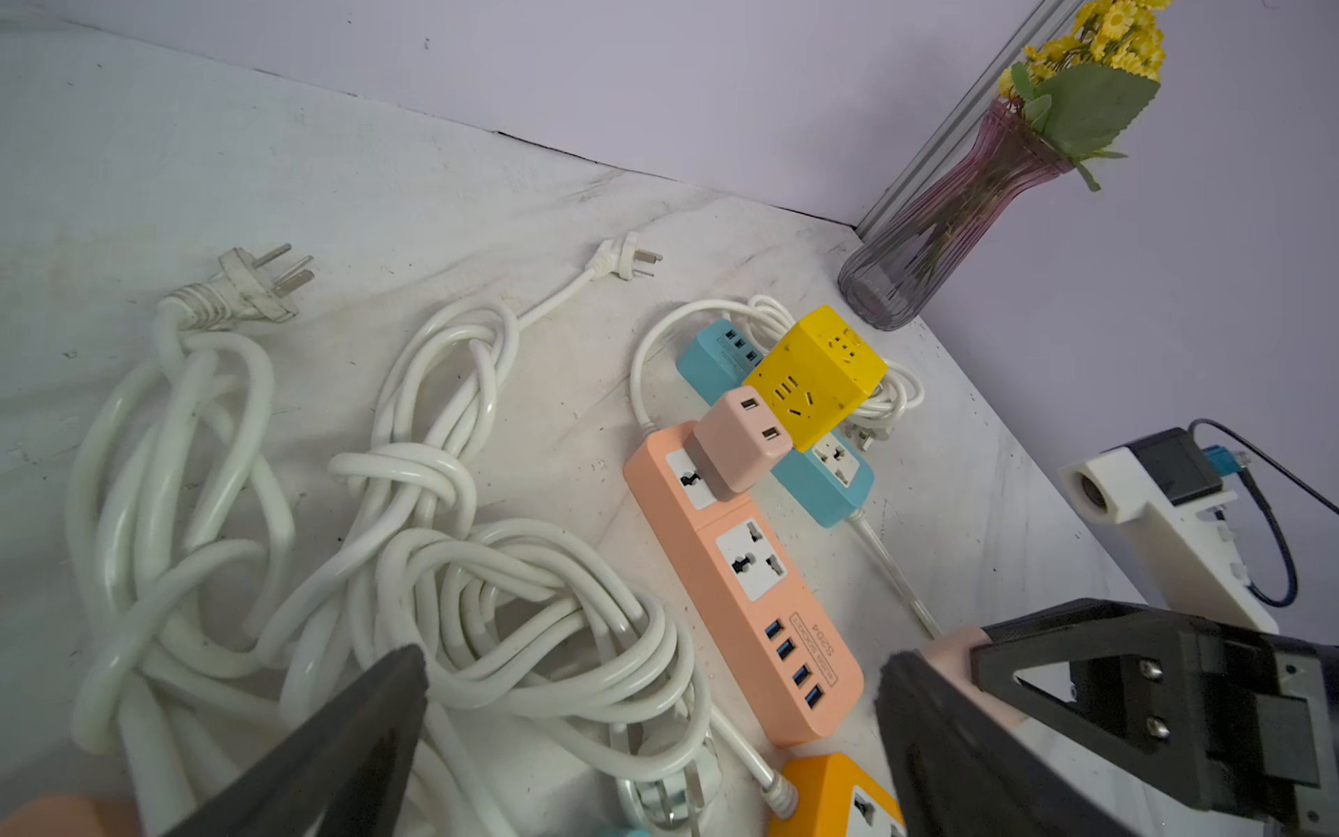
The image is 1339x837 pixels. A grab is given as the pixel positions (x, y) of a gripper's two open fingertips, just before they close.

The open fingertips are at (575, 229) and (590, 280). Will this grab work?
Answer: No

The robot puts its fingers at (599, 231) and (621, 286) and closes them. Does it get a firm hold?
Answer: Yes

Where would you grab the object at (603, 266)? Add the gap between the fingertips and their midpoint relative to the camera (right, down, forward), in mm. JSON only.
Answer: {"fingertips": [[597, 228], [626, 290]], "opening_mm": 69, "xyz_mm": [-39, -118, 383]}

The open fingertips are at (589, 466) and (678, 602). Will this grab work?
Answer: No

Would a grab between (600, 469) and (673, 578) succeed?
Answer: No

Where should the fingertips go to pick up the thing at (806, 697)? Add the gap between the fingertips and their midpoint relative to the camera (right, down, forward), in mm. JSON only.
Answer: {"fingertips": [[691, 389], [773, 523]], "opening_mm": 86, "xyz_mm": [40, 21, 267]}

